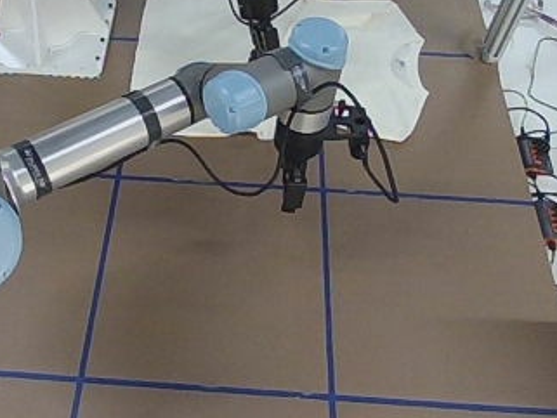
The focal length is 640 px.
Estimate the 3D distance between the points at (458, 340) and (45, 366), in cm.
67.7
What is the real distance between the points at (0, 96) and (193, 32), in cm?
45.9
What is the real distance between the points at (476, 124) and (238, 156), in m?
0.504
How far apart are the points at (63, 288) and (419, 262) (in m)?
0.631
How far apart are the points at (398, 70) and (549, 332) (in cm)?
63.2
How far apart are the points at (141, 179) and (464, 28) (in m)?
0.855
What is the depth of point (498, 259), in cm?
114.8
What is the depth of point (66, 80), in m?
1.394
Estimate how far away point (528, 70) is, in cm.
156.6
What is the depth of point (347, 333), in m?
1.063
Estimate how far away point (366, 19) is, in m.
1.503
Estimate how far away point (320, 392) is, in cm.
100.5
